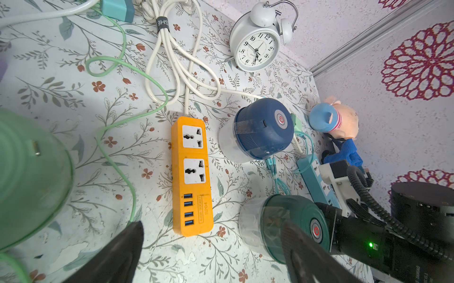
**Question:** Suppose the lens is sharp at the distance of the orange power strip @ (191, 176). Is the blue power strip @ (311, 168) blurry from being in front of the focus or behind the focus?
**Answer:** Behind the focus

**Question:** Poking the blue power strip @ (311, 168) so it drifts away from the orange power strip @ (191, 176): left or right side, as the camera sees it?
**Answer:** Left

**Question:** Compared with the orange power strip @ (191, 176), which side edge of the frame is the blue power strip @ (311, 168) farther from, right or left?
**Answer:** Left

